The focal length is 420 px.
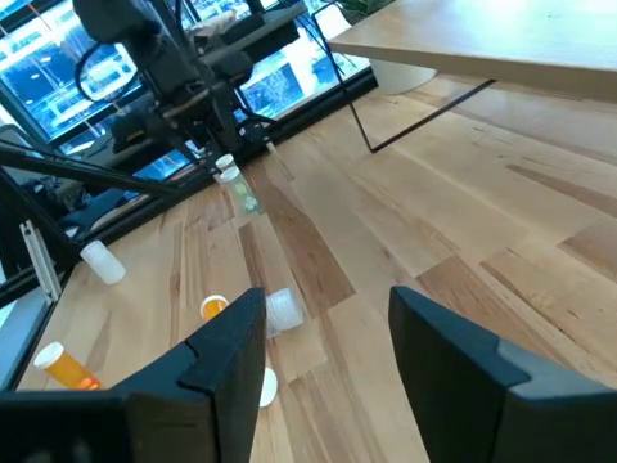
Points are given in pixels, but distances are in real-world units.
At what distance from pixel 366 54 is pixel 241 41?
0.765 meters

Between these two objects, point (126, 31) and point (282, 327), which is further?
point (126, 31)

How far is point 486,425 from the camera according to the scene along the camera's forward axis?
64 millimetres

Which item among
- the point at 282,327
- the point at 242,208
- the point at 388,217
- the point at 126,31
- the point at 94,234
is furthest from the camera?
the point at 94,234

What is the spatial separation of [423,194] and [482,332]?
348 mm

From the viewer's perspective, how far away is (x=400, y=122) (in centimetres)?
57.2

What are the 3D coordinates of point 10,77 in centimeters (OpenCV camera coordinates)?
(-223.4, -115.3, 302.9)

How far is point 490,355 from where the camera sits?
69 mm

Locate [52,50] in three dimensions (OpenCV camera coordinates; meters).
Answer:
(-1.907, -1.343, 3.013)

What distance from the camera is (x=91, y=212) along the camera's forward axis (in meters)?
0.824

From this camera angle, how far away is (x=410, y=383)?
3.64 inches

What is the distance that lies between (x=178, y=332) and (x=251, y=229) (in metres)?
0.161

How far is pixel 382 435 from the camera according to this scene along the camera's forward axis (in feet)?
0.805

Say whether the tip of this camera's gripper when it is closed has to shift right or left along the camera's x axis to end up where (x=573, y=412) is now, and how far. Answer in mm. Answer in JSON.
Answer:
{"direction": "right", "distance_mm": 22}

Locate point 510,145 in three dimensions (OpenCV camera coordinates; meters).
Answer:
(0.197, -0.083, 0.411)

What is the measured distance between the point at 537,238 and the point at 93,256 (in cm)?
53.3

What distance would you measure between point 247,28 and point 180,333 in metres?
0.895

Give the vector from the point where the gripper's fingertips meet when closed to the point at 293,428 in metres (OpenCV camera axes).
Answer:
(-0.017, 0.112, 0.165)

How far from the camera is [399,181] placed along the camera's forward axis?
0.450 meters

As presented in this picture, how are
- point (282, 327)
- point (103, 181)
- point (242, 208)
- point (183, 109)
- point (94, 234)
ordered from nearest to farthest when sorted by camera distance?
1. point (282, 327)
2. point (183, 109)
3. point (242, 208)
4. point (103, 181)
5. point (94, 234)

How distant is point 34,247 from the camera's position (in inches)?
26.42

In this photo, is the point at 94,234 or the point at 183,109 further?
the point at 94,234

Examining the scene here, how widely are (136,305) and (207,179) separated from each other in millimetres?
295

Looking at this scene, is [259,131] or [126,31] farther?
[259,131]

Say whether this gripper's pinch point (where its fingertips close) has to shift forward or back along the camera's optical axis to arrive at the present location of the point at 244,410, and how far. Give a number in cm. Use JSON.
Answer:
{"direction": "back", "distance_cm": 3.1}

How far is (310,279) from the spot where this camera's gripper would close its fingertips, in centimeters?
28.2

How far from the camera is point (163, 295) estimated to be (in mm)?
496
